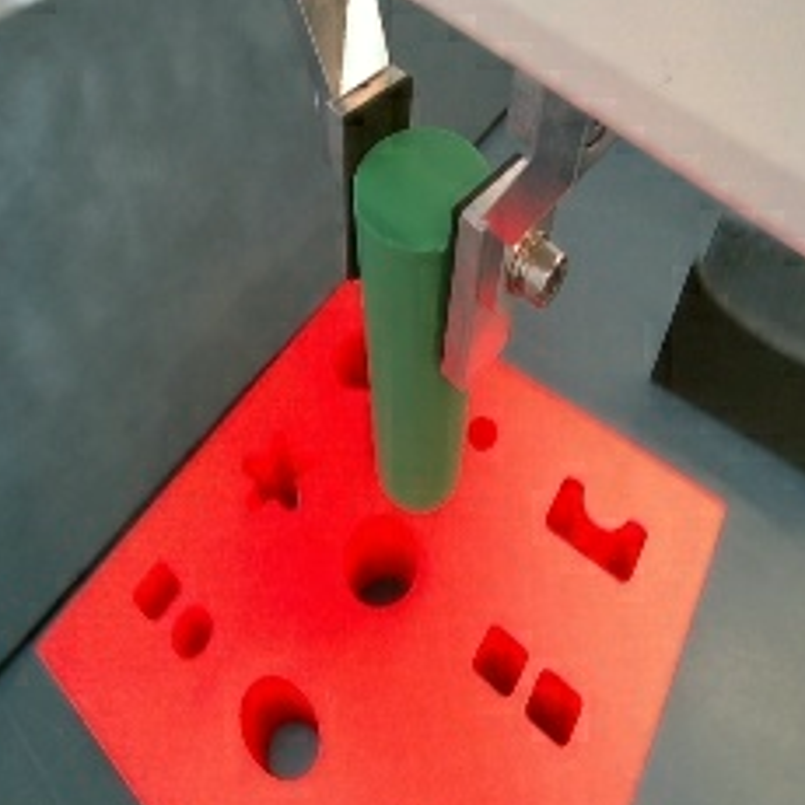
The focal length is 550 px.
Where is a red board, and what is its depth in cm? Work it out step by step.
Location: (246, 614)
Edges: (161, 495), (633, 790)
Apparent size = √((633 − 161)² + (790 − 495)²) = 557 px
True size ≈ 23.3 cm
Distance = focal length × true size ÷ apparent size = 550 × 23.3 ÷ 557 = 23.0 cm
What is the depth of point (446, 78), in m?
0.470
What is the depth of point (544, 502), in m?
0.264
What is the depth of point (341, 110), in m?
0.128
